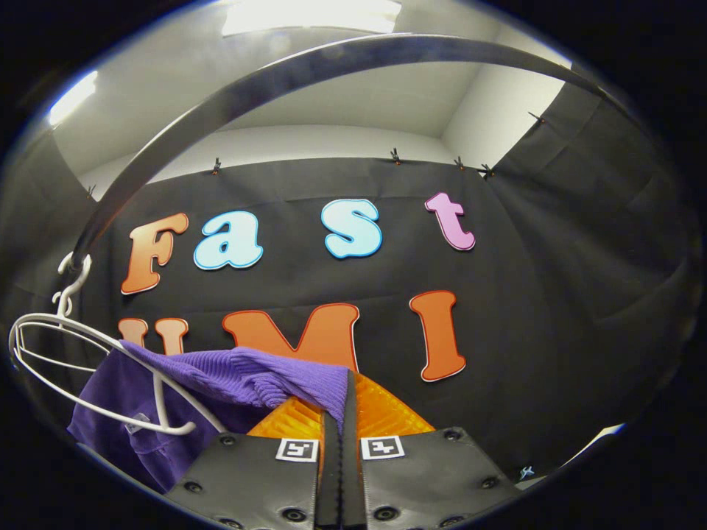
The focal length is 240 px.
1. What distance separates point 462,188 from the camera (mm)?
1051 millimeters
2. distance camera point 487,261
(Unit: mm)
833 millimeters
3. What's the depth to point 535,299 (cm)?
80.3 centimeters
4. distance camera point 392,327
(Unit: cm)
63.7 centimeters
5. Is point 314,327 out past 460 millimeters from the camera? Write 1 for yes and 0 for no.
1
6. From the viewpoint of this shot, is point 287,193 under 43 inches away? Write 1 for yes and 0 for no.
1
